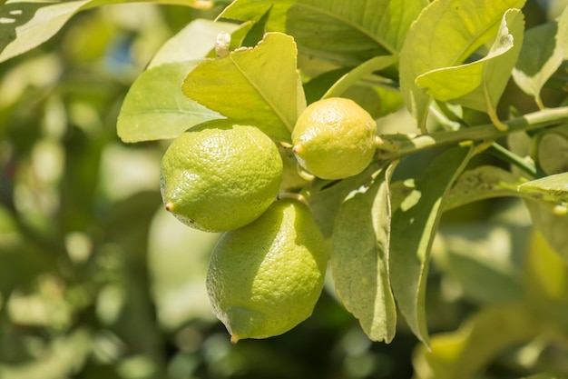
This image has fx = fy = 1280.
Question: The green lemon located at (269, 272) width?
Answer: 2.1 inches

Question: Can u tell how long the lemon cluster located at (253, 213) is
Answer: 4.5 inches

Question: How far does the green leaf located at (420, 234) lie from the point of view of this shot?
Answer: 25.3 inches

